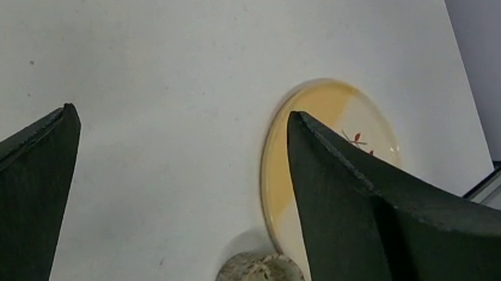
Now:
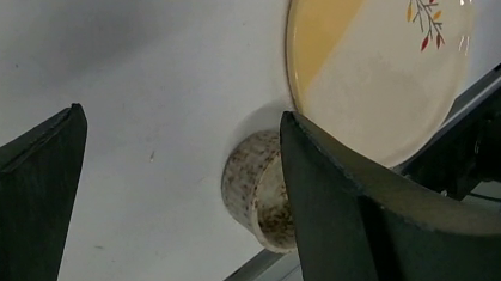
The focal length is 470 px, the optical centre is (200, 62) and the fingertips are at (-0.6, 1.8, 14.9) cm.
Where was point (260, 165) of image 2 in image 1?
[243, 272]
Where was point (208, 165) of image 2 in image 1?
[202, 278]
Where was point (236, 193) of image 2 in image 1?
out of view
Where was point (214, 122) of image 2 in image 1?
[205, 243]
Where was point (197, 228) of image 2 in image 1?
out of view
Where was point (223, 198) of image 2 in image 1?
out of view
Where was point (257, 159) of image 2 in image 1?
[241, 268]
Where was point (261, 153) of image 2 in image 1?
[244, 264]
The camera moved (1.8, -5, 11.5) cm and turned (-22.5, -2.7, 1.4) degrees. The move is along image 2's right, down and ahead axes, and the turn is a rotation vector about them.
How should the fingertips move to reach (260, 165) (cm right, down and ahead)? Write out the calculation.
Same point in image 1: (243, 272)
Lens distortion: small
Corrected for the turn = (243, 272) rotated by (22.5, 2.7, -1.4) degrees = (264, 74)
Shift in y = 74 - 165 = -91 px
Pixels from centre = 74 - 62 = 12 px
Depth = (focal length * move down - pixels from centre * move ahead) / shift = (470 * (-5) - 12 * 11.5) / (-91) = (-2350 - 138) / (-91) = -2488 / (-91) = 27.3 cm
Right of the camera = (x - centre x) * depth / focal length = (260 - 200) * 27.3 / 470 = 3.5 cm
Down from the camera = (y - centre y) * depth / focal length = (165 - 62) * 27.3 / 470 = 6.0 cm
Offset = (right, down, depth) - fingertips = (3.5, 6.0, 27.3) - (-0.6, 1.8, 14.9) = (4.1, 4.2, 12.4) cm
Between the fingers? no
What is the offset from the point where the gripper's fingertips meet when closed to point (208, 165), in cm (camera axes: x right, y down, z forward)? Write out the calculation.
Same point in image 1: (202, 278)
Lens distortion: small
Corrected for the turn = (202, 278) rotated by (22.5, 2.7, -1.4) degrees = (226, 80)
Shift in y = 80 - 165 = -85 px
Pixels from centre = 80 - 62 = 18 px
Depth = (focal length * move down - pixels from centre * move ahead) / shift = (470 * (-5) - 18 * 11.5) / (-85) = (-2350 - 207) / (-85) = -2557 / (-85) = 30.1 cm
Right of the camera = (x - centre x) * depth / focal length = (208 - 200) * 30.1 / 470 = 0.5 cm
Down from the camera = (y - centre y) * depth / focal length = (165 - 62) * 30.1 / 470 = 6.6 cm
Offset = (right, down, depth) - fingertips = (0.5, 6.6, 30.1) - (-0.6, 1.8, 14.9) = (1.1, 4.8, 15.2) cm
Between the fingers? no
